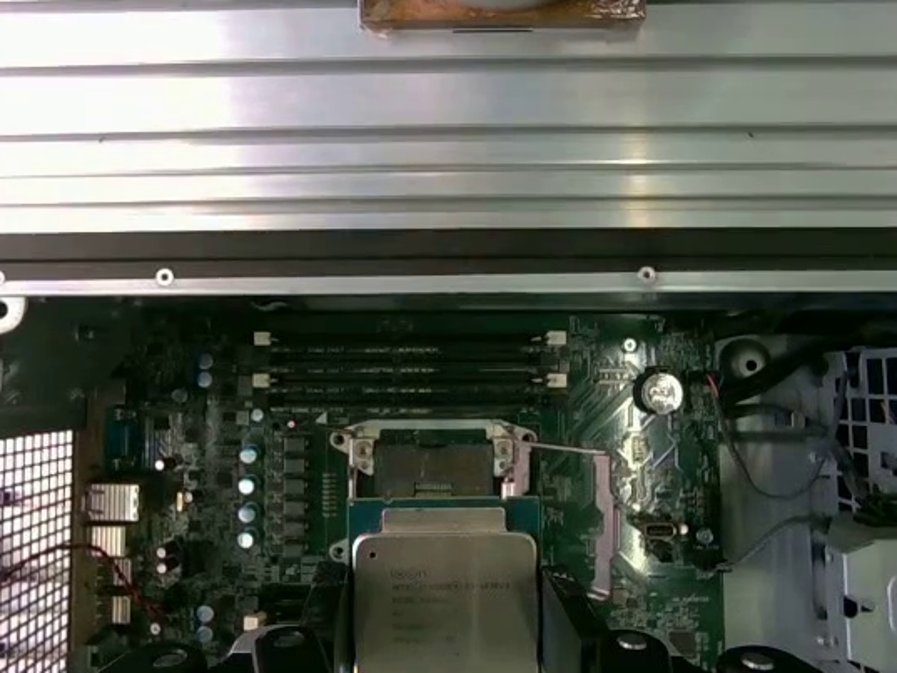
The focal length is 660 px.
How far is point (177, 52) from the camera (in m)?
0.371
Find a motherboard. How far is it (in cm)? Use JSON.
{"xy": [269, 428], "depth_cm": 33.3}
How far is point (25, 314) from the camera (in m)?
0.193
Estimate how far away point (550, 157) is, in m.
0.362
